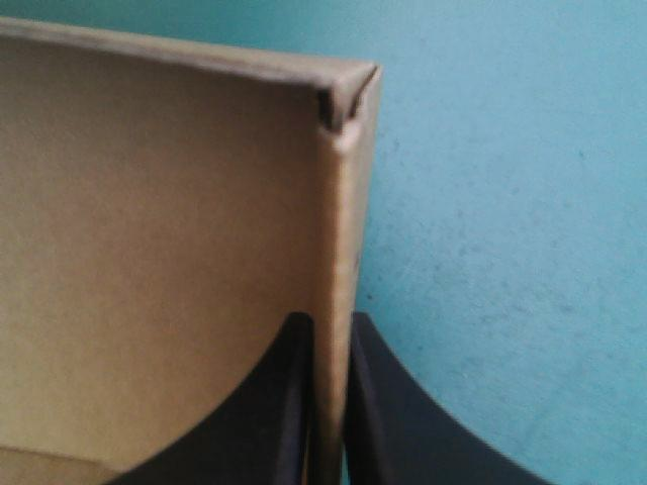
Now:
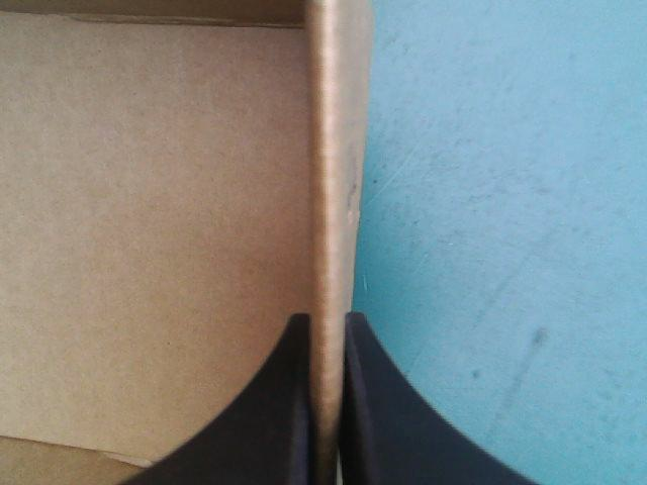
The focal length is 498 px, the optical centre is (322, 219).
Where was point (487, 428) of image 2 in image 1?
out of view
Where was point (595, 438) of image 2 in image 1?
out of view
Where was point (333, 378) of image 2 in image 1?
moved
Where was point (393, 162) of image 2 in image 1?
[386, 277]
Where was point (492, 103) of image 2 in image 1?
[501, 205]
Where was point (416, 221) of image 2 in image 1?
[417, 350]
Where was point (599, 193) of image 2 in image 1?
[635, 310]
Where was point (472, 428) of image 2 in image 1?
out of view
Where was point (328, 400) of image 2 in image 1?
moved
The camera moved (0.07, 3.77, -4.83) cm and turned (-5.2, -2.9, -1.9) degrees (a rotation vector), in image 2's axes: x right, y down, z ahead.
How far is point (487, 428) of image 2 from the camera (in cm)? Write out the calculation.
Same point in image 1: out of view, so can't triangulate
Estimated depth ≈ 27.1 cm
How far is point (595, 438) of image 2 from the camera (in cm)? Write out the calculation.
Same point in image 1: out of view, so can't triangulate
Estimated depth ≈ 26.6 cm
